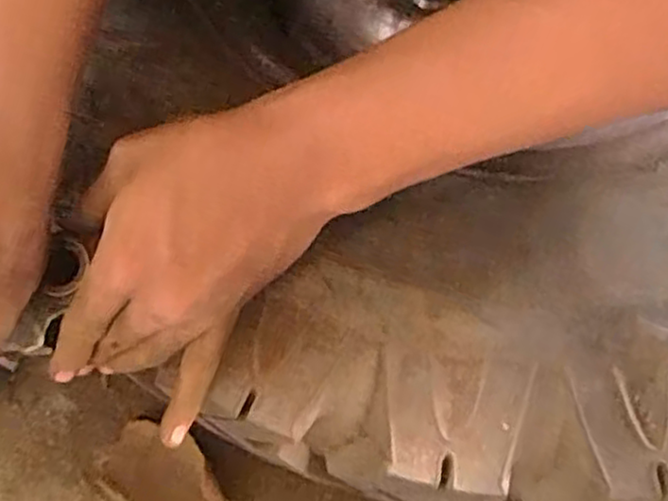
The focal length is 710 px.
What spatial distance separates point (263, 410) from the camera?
35.3 centimetres

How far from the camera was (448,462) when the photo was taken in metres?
0.348

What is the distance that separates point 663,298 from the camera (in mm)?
356

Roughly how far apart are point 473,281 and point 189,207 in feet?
0.492

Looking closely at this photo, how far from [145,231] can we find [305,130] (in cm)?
7.8

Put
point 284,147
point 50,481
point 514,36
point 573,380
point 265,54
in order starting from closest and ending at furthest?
point 514,36, point 284,147, point 573,380, point 265,54, point 50,481

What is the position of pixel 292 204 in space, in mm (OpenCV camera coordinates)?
(-18, -20, 294)

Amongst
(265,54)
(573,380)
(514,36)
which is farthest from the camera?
(265,54)

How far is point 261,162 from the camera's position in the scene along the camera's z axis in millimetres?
284

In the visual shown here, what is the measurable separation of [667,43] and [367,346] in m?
0.193

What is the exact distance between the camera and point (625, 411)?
350 mm

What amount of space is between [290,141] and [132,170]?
74 millimetres

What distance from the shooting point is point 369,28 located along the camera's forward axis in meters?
0.452

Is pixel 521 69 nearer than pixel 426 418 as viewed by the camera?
Yes

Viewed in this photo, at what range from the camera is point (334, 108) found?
0.274 metres

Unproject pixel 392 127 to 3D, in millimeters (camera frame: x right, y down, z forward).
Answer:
(21, -47, 265)

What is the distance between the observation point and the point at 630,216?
0.379m

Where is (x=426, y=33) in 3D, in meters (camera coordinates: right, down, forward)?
(0.035, -0.083, 0.267)

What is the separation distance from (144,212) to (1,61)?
88 mm

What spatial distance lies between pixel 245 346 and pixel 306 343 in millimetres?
32

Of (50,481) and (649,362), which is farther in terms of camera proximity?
(50,481)

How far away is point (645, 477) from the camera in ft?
1.141

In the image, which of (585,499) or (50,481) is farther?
(50,481)
